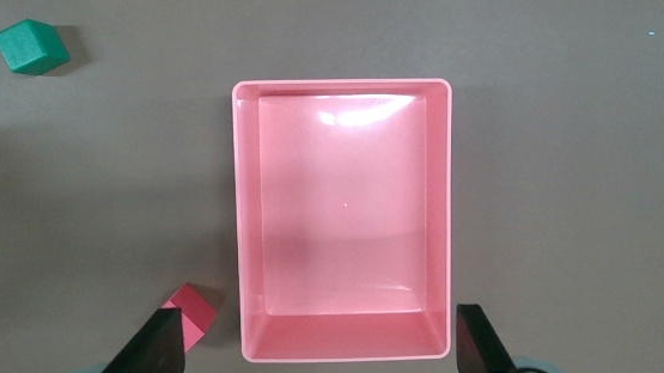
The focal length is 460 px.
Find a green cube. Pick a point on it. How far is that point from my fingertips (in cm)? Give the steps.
Where the fingertips would meet: pixel (320, 313), depth ≈ 16.4 cm
Green cube: pixel (30, 44), depth ≈ 54.4 cm
Forward = object depth - fingertip depth = 54.4 - 16.4 = 38.0 cm
Right of the fingertips ≈ -37.0 cm
Down from the fingertips ≈ -17.9 cm
Straight-line distance = sqrt(forward^2 + right^2 + down^2) = sqrt(38.0^2 + (-37.0)^2 + (-17.9)^2) = 56.0 cm
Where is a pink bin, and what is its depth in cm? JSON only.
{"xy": [341, 160], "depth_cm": 60.6}
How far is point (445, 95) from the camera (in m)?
0.508
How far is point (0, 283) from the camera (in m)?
0.615
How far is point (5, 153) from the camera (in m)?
0.601
